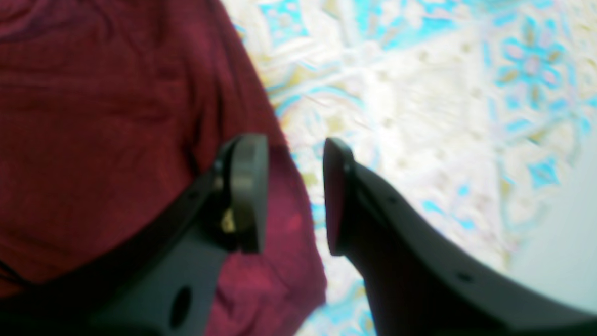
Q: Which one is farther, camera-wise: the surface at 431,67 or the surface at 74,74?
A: the surface at 431,67
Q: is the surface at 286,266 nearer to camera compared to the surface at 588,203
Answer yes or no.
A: yes
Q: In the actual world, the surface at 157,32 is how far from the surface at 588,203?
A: 15.1 inches
